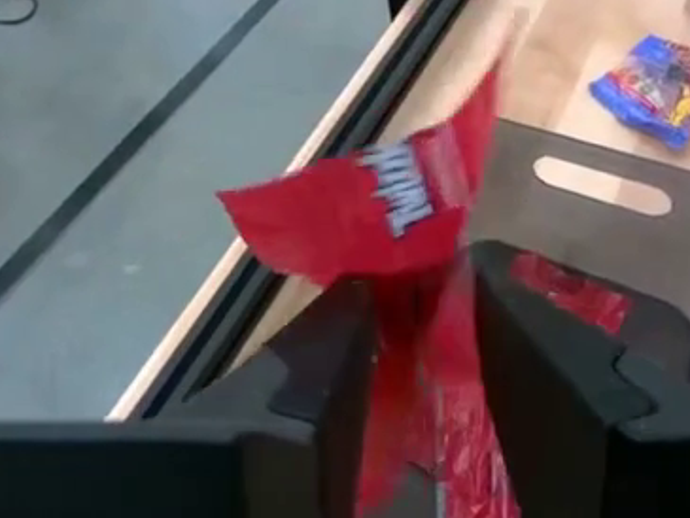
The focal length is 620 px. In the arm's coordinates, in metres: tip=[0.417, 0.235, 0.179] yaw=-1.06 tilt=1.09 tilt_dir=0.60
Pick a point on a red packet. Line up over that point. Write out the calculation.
Red packet: pixel (373, 201)
Spot straight below the gripper: (424, 294)
Offset right in the picture ≈ -0.005 m
Offset up in the picture ≈ 0.005 m
Picture right, in the arm's axes = (cos(yaw), sin(yaw)) = (cos(-1.06), sin(-1.06)) = (0.489, -0.872)
Picture up, in the arm's axes = (-sin(yaw), cos(yaw)) = (0.872, 0.489)
Move = offset right * picture right + offset up * picture up = -0.005 * (0.489, -0.872) + 0.005 * (0.872, 0.489) = (0.002, 0.007) m
Goal = tip + move = (0.417, 0.235) + (0.002, 0.007) = (0.419, 0.242) m
Distance to move = sqrt(0.002^2 + 0.007^2) = 0.007 m
Lined up before moving (within 0.02 m)? 0.007 < 0.02, so yes
